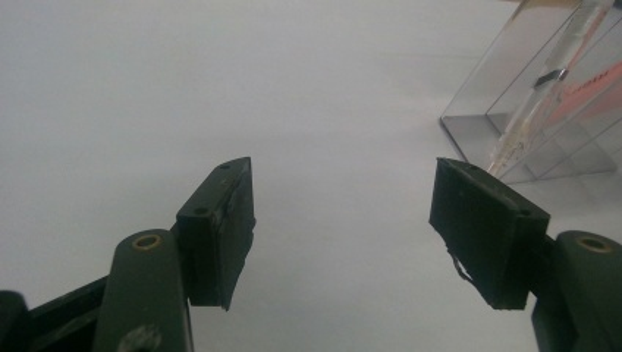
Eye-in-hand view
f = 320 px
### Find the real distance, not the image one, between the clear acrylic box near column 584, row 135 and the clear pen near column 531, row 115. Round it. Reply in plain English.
Estimated: 3 cm.

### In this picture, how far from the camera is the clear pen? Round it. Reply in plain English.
That's 17 cm.

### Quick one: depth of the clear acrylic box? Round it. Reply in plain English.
16 cm from the camera.

